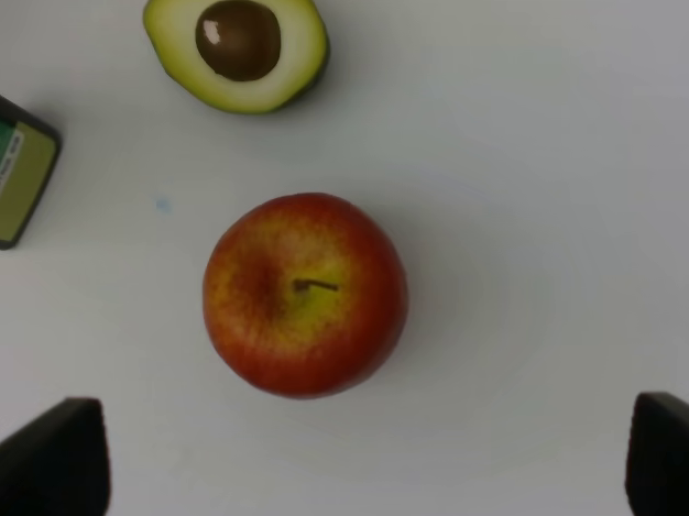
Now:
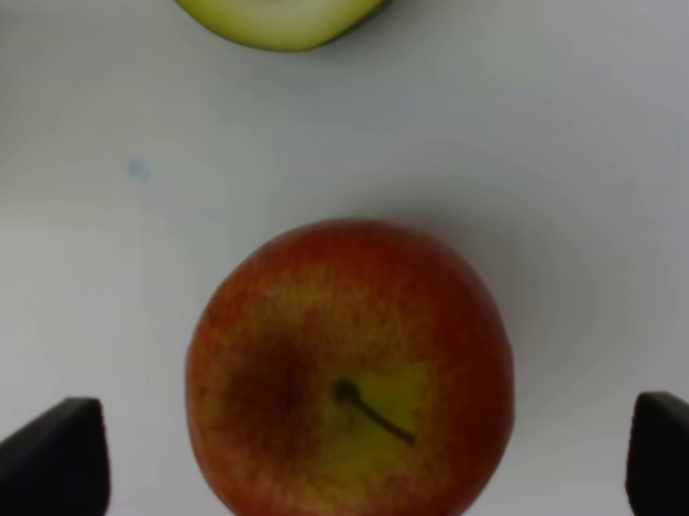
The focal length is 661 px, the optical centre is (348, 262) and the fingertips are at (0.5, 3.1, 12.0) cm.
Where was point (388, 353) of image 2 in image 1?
[323, 255]
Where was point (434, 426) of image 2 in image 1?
[351, 292]
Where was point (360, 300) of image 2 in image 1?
[304, 225]
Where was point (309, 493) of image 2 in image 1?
[280, 338]
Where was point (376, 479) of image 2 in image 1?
[319, 324]
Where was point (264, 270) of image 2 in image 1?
[249, 218]
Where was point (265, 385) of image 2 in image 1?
[252, 279]
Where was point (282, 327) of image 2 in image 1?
[260, 245]
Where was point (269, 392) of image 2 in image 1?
[254, 283]
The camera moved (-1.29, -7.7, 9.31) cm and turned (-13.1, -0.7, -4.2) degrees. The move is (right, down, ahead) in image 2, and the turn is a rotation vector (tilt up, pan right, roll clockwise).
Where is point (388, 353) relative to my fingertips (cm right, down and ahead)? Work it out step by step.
Match in image 1: (323, 255)
Lens distortion: small
Corrected for the turn = (323, 255) rotated by (13.1, 0.7, 4.2) degrees = (337, 99)
Shift in y = 99 − 353 = -254 px
Pixels from centre = 99 − 262 = -163 px
Depth = (focal length × move down − pixels from centre × move ahead) ÷ shift = (661 × (-7.7) − (-163) × 9.31) ÷ (-254) = (-5089.7 − (-1517.53)) ÷ (-254) = -3572.17 ÷ (-254) = 14.1 cm
Right of the camera = (x − centre x) × depth ÷ focal length = (388 − 348) × 14.1 ÷ 661 = 0.9 cm
Down from the camera = (y − centre y) × depth ÷ focal length = (353 − 262) × 14.1 ÷ 661 = 1.9 cm
Offset = (right, down, depth) − fingertips = (0.9, 1.9, 14.1) − (0.5, 3.1, 12.0) = (0.4, -1.2, 2.1) cm
Between the fingers? no
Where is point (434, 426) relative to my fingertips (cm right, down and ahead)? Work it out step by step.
Match in image 1: (351, 292)
Lens distortion: small
Corrected for the turn = (351, 292) rotated by (13.1, 0.7, 4.2) degrees = (363, 140)
Shift in y = 140 − 426 = -286 px
Pixels from centre = 140 − 262 = -122 px
Depth = (focal length × move down − pixels from centre × move ahead) ÷ shift = (661 × (-7.7) − (-122) × 9.31) ÷ (-286) = (-5089.7 − (-1135.82)) ÷ (-286) = -3953.88 ÷ (-286) = 13.8 cm
Right of the camera = (x − centre x) × depth ÷ focal length = (434 − 348) × 13.8 ÷ 661 = 1.8 cm
Down from the camera = (y − centre y) × depth ÷ focal length = (426 − 262) × 13.8 ÷ 661 = 3.4 cm
Offset = (right, down, depth) − fingertips = (1.8, 3.4, 13.8) − (0.5, 3.1, 12.0) = (1.3, 0.3, 1.8) cm
Between the fingers? no
